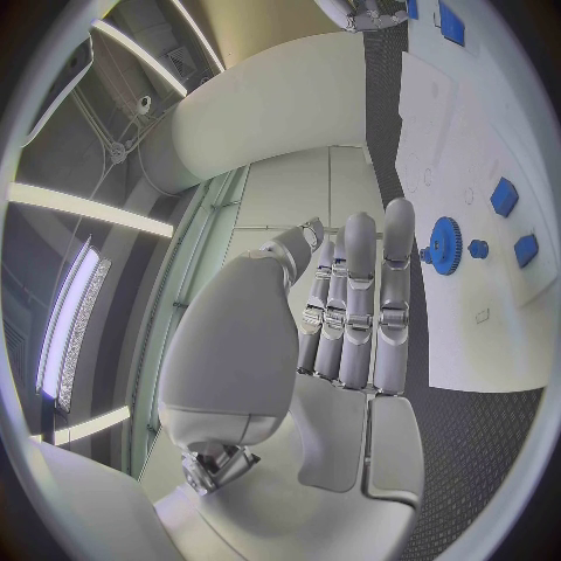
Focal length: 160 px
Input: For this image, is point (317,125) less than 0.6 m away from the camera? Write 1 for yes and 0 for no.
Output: 0
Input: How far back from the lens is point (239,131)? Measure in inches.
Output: 41.7 in
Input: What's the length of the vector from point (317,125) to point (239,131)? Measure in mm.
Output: 628 mm
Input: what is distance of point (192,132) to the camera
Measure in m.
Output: 1.028 m
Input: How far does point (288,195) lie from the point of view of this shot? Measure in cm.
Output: 133.5 cm
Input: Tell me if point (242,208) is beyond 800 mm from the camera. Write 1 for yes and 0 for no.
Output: 1
